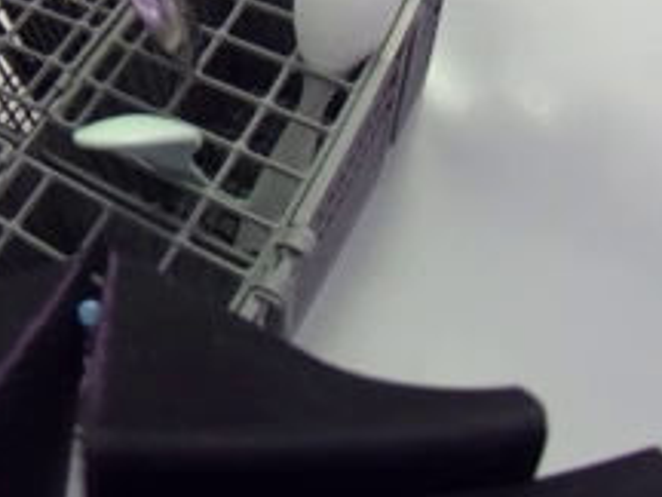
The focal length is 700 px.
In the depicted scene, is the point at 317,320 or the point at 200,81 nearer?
the point at 200,81

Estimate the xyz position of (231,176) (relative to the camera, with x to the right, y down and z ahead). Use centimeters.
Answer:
(-2.5, -1.8, 17.5)

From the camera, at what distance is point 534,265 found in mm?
288

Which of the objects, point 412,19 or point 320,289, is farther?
point 320,289

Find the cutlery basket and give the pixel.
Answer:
(372, 124)

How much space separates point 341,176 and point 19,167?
0.278 feet

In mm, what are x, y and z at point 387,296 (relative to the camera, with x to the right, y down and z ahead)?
(23, 19, 281)

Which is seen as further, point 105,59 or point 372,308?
point 372,308

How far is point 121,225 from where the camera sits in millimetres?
161

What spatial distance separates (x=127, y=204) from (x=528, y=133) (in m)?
0.210

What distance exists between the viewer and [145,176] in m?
0.166

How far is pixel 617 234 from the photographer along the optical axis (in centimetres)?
29.4

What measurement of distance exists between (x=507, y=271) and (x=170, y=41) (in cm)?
18.3

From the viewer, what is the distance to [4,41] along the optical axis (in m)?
0.181

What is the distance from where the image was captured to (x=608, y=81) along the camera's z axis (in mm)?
324

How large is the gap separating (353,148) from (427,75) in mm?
153

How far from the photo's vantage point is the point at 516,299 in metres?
0.283

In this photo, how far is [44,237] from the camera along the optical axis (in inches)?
6.40
